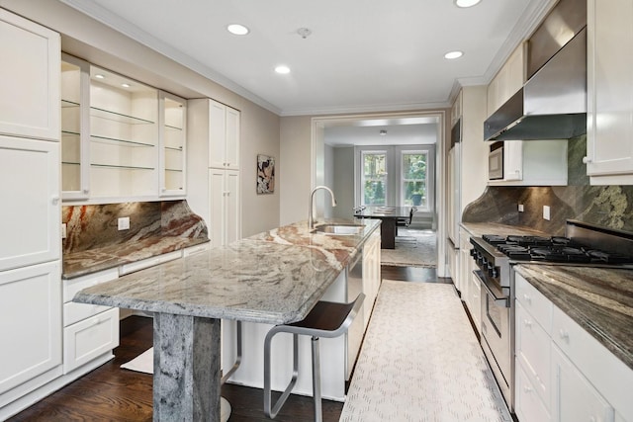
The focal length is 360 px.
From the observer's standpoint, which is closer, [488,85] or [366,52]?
[366,52]

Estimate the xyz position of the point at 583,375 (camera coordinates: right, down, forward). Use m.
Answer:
(0.88, 0.54, 1.19)

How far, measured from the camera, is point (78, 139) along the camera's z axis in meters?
2.64

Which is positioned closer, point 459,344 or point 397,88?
point 459,344

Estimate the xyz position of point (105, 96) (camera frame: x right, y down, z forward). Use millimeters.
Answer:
(-1823, -991, 3129)

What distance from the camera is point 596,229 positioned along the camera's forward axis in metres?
2.18

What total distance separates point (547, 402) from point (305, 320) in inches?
42.1

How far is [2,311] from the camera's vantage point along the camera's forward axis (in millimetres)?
1979

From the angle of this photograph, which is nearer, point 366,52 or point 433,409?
point 433,409

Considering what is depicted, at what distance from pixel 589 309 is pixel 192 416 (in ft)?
4.50

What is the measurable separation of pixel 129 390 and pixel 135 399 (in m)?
0.13

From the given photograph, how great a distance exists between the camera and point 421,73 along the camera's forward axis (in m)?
3.86

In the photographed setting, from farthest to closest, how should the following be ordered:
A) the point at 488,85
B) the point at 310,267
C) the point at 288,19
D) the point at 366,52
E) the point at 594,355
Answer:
1. the point at 488,85
2. the point at 366,52
3. the point at 288,19
4. the point at 310,267
5. the point at 594,355

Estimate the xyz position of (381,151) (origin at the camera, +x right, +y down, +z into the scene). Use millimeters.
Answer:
(2048, -1876, 11453)

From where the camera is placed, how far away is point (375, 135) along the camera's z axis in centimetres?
926

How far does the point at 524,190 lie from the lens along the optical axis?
143 inches

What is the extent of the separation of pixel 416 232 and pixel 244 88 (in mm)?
7248

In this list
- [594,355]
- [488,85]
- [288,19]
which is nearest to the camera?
[594,355]

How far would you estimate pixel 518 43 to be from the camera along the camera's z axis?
9.41 ft

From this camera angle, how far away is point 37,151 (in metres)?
2.14

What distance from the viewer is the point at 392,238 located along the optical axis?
7574 mm

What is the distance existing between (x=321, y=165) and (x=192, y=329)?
4.91 m

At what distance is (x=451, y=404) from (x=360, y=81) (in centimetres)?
332
